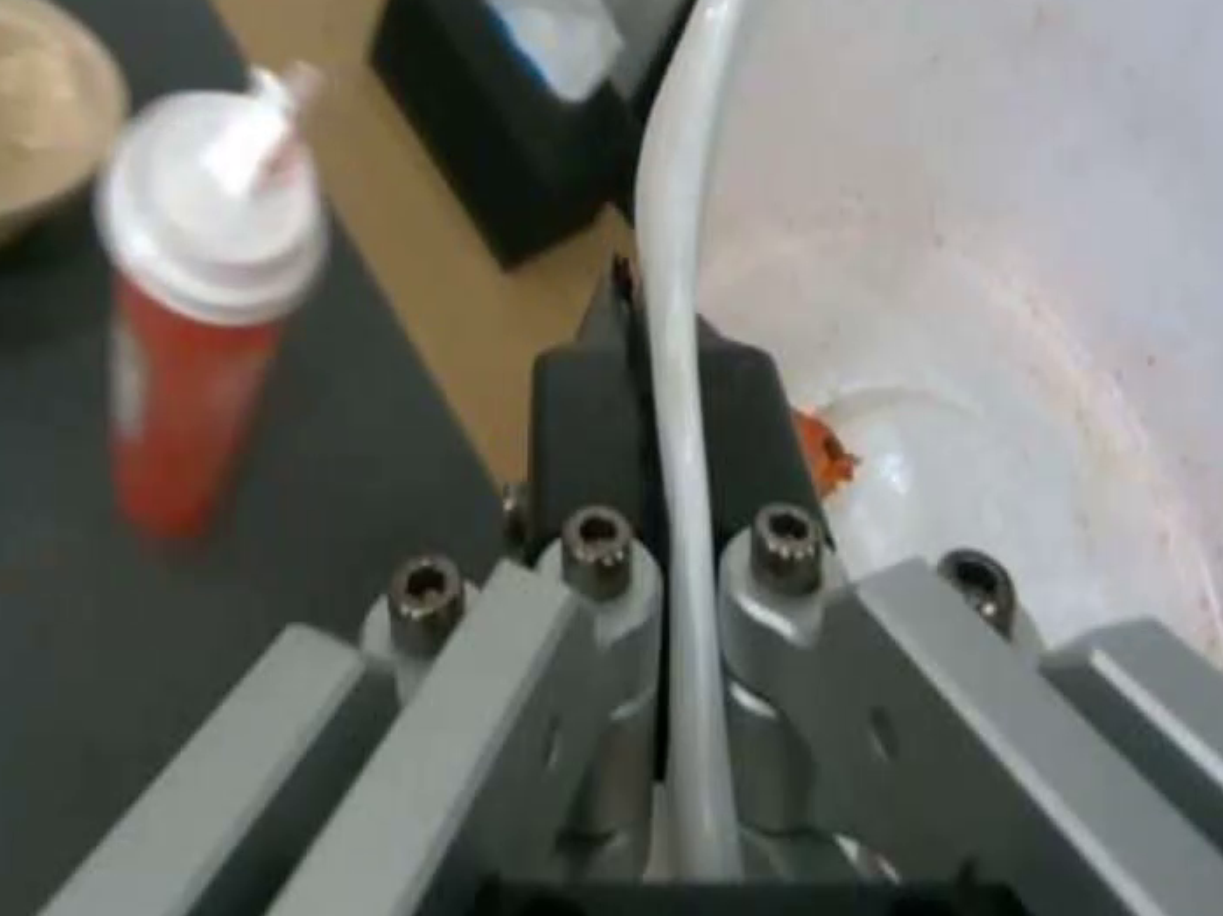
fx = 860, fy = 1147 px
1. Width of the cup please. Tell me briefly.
About 77 millimeters, judging by the image.
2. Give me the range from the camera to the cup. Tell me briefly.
About 343 millimeters from the camera.
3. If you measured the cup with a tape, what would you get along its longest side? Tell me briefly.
Maybe 178 millimeters.
